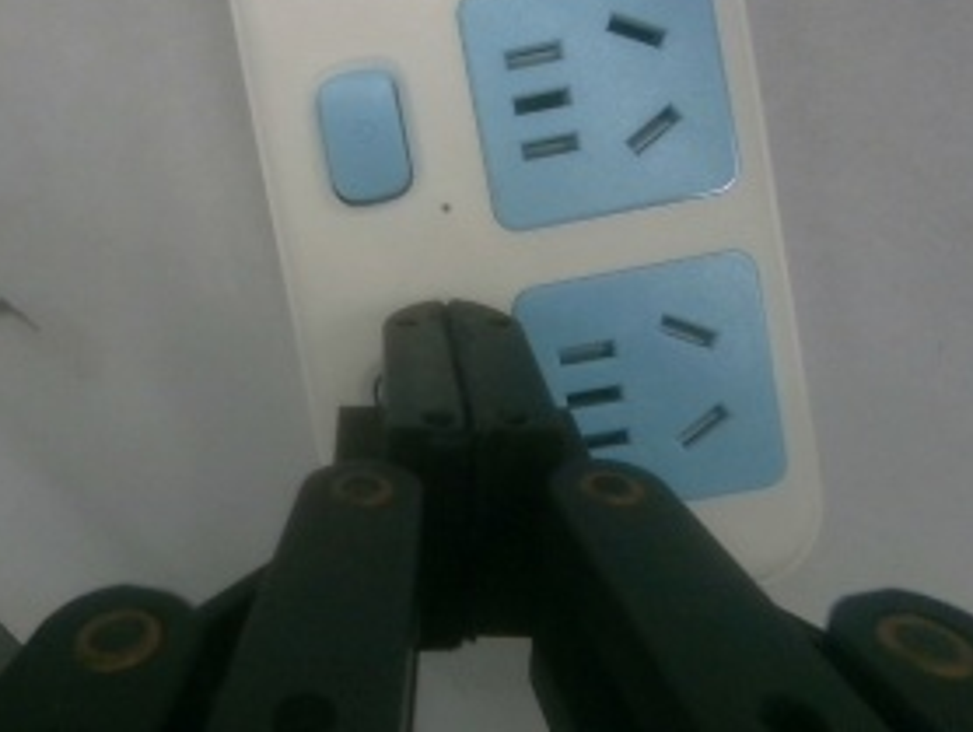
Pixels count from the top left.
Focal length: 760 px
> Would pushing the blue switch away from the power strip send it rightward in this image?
no
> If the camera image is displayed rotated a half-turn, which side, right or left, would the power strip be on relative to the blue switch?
left
